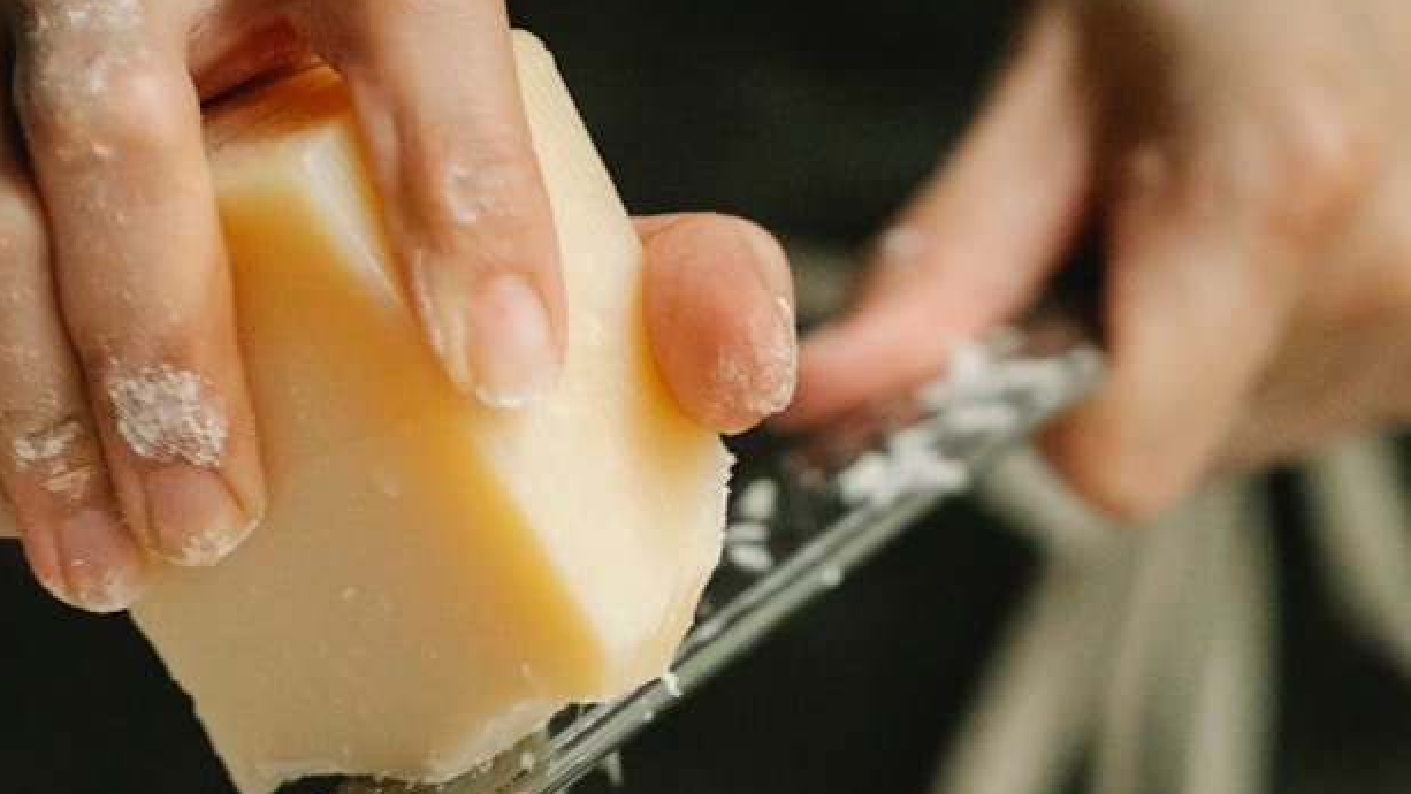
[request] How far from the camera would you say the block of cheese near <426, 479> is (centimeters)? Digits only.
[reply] 40.5
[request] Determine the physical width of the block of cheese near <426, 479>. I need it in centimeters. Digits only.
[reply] 6.7
